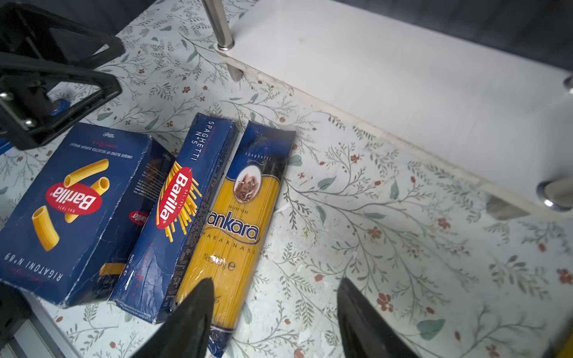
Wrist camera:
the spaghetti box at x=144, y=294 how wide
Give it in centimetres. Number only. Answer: 6.7
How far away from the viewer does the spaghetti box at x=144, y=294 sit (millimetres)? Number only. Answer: 232
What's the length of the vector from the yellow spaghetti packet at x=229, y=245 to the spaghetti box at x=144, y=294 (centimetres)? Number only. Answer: 10.6
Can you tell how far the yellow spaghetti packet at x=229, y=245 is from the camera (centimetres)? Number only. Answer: 25.7
